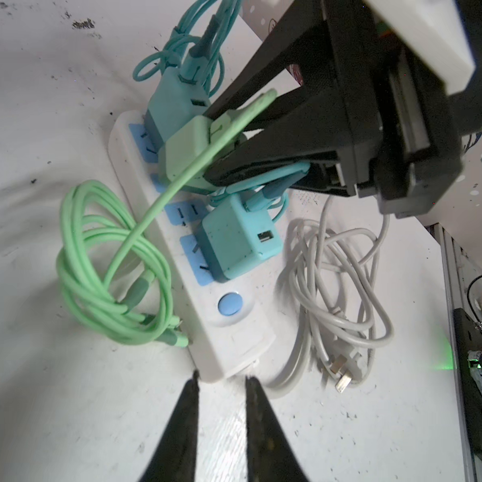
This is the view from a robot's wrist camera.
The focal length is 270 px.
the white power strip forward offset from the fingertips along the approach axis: 59 millimetres
